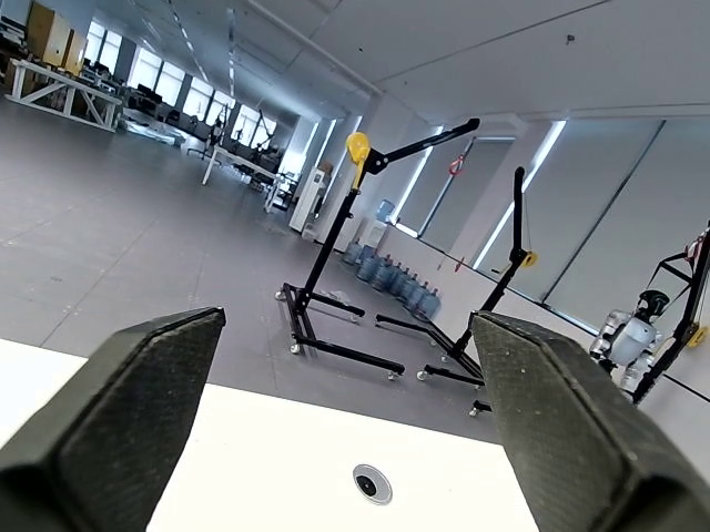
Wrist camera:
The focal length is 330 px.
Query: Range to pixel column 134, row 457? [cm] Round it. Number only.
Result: 6
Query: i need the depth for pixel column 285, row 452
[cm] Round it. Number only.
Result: 43
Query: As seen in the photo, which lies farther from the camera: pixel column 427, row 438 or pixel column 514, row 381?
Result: pixel column 427, row 438
